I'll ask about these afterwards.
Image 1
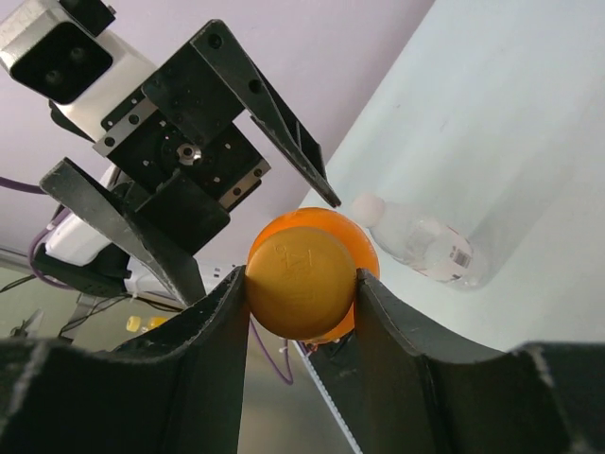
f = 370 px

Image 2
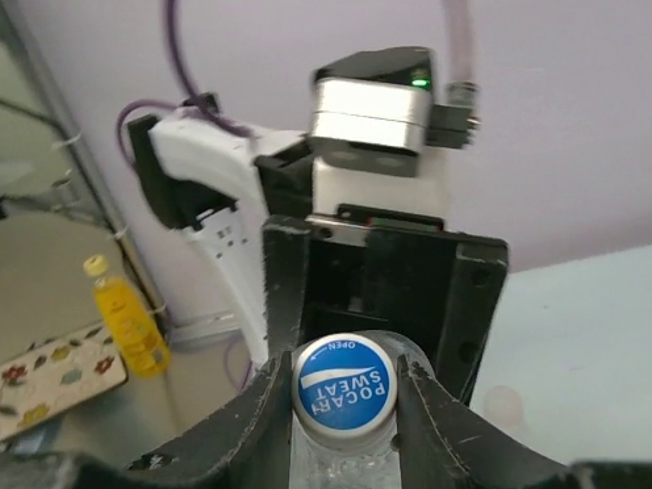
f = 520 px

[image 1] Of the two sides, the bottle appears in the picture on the right.
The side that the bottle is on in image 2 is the left.
